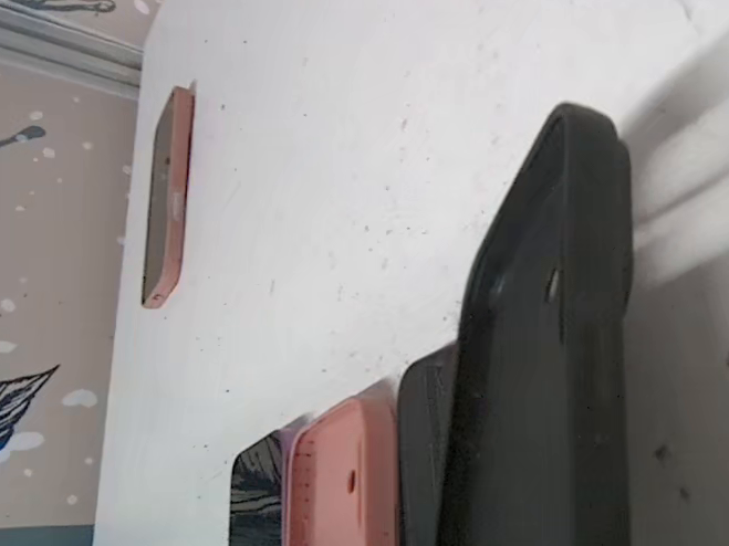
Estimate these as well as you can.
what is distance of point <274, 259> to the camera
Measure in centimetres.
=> 40.4 centimetres
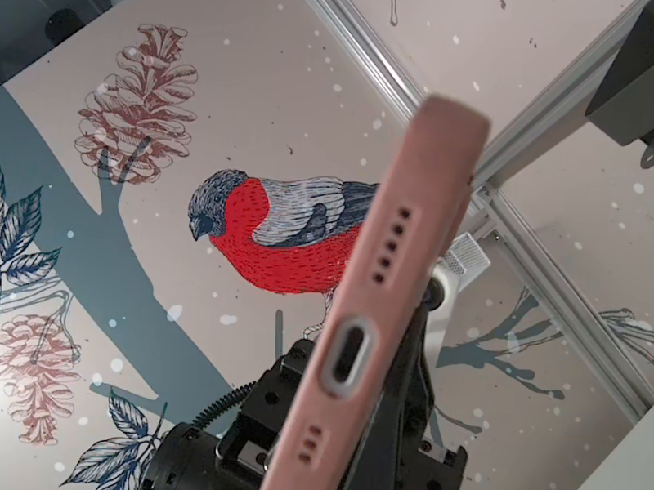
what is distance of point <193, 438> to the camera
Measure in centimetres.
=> 29.9 centimetres
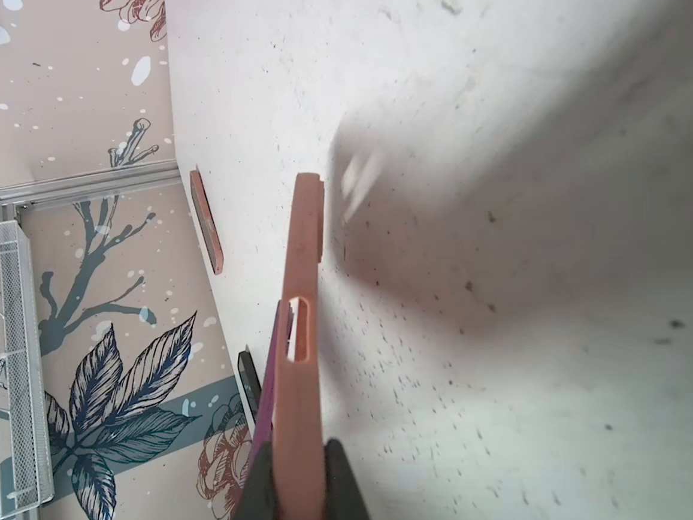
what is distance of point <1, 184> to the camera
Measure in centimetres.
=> 73.6 centimetres
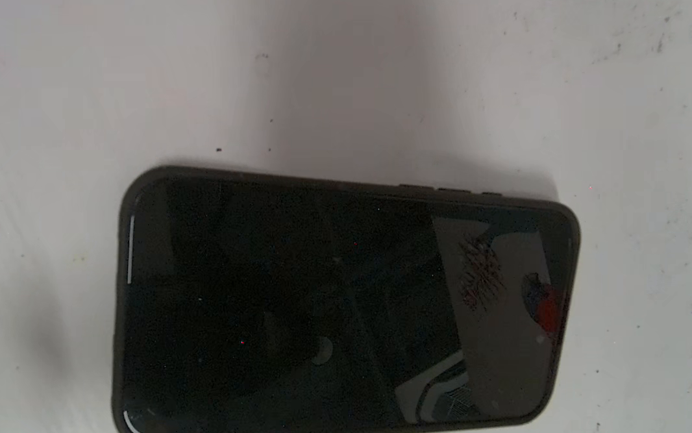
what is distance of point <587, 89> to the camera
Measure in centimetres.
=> 17.6 centimetres
